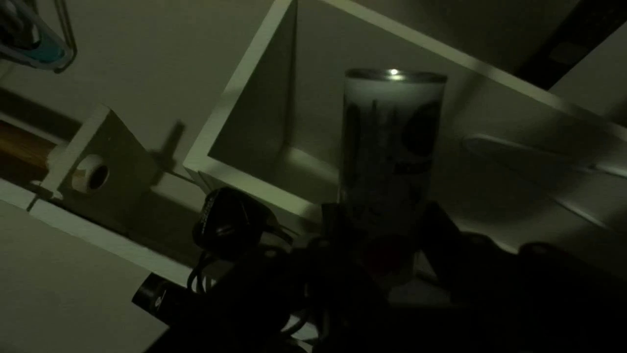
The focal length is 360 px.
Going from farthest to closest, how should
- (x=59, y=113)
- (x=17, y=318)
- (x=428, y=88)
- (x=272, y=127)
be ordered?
(x=59, y=113) → (x=17, y=318) → (x=272, y=127) → (x=428, y=88)

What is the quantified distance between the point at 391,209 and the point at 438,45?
0.796 ft

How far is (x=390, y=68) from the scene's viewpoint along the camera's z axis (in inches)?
14.60

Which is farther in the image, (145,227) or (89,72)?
(89,72)

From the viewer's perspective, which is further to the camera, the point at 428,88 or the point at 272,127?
the point at 272,127

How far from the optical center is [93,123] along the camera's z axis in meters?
0.427

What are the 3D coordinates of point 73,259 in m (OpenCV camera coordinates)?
(-0.408, 0.135, 0.605)

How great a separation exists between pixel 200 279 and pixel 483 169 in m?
0.371

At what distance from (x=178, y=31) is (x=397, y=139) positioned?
0.713m

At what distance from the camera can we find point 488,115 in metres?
0.374

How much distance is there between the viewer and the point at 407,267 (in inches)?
6.17

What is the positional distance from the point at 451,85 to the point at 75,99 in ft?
2.197

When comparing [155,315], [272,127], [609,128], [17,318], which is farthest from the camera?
[17,318]

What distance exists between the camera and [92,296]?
59.5 centimetres

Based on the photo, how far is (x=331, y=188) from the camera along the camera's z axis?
2.227 ft

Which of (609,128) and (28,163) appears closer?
(609,128)

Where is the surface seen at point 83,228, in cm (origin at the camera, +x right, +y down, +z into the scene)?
(-23.9, 5.1, 37.0)

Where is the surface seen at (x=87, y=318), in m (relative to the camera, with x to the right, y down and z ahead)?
(-0.372, 0.228, 0.587)

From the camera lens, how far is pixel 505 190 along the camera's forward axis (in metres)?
0.498

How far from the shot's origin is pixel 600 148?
35.2 cm

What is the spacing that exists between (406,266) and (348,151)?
5.7 centimetres

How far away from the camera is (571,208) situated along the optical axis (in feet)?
1.513

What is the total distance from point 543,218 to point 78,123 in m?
0.802
